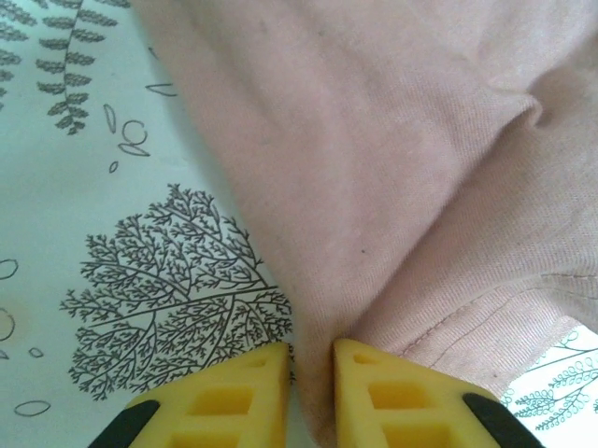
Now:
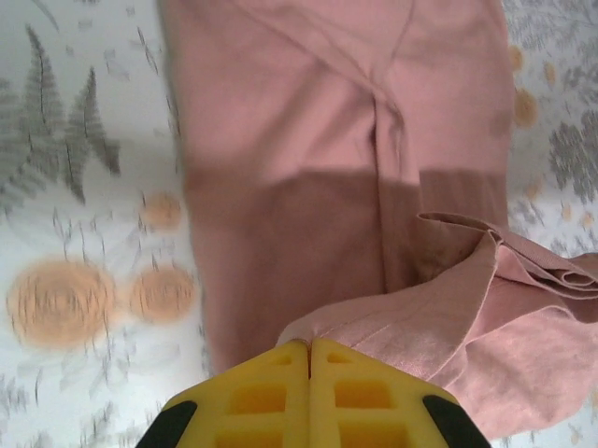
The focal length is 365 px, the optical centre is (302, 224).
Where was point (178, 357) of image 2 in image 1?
out of view
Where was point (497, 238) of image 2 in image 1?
out of view
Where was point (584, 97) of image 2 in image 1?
out of view
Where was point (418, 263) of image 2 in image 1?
out of view
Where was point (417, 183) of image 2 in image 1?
out of view
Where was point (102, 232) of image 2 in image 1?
out of view
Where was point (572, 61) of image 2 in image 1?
out of view
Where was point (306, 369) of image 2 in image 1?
on the gripper
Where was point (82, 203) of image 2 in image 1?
out of view
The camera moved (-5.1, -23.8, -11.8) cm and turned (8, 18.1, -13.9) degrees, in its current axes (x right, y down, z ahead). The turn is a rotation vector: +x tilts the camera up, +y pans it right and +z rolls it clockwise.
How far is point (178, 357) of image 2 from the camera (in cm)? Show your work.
In image 1: out of view, so can't triangulate
Estimated depth ≈ 17.7 cm
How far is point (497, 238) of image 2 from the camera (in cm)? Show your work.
In image 1: out of view, so can't triangulate
Estimated depth ≈ 17.7 cm
